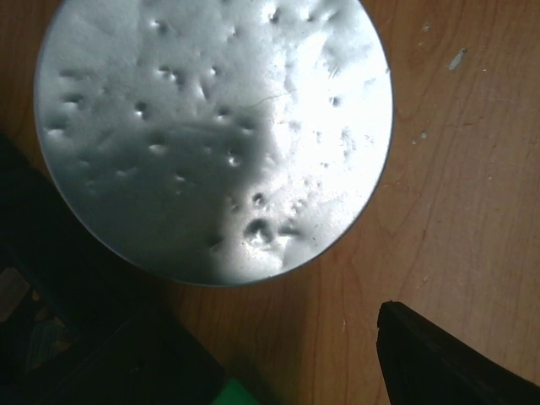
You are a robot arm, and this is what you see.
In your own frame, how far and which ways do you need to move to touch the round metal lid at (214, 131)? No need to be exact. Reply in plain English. Travel 0.01 m to the left, 0.05 m up and 0.01 m forward.
